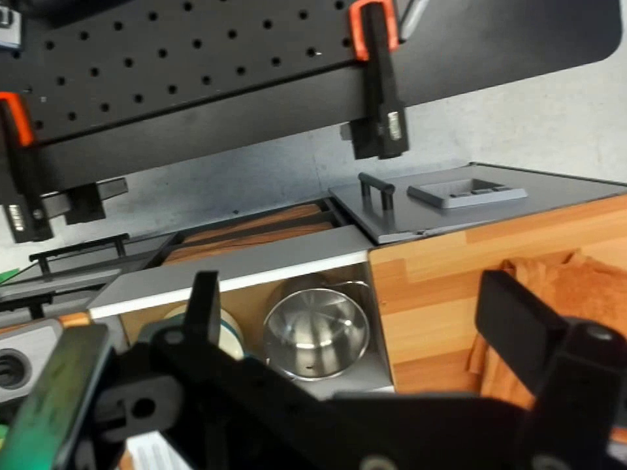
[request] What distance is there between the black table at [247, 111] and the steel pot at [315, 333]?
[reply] Approx. 342 mm
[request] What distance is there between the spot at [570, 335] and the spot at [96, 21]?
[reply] Approx. 361 mm
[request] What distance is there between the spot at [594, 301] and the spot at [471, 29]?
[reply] Approx. 338 mm
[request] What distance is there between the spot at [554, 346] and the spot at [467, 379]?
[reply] Approx. 486 mm
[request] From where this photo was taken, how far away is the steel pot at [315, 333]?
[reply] Approx. 623 mm
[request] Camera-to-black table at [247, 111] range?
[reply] Approx. 371 mm
